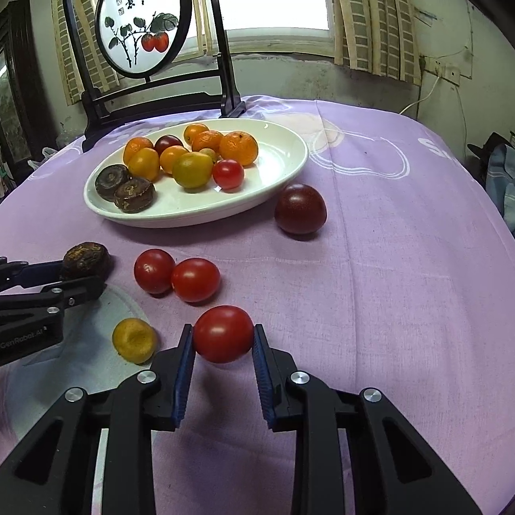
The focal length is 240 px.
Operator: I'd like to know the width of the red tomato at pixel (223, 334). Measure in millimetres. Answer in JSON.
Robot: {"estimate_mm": 28}
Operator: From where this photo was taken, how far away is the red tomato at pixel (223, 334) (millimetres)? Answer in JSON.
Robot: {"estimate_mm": 105}
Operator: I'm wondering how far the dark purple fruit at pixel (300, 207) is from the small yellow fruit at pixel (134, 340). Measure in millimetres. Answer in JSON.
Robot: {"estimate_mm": 143}
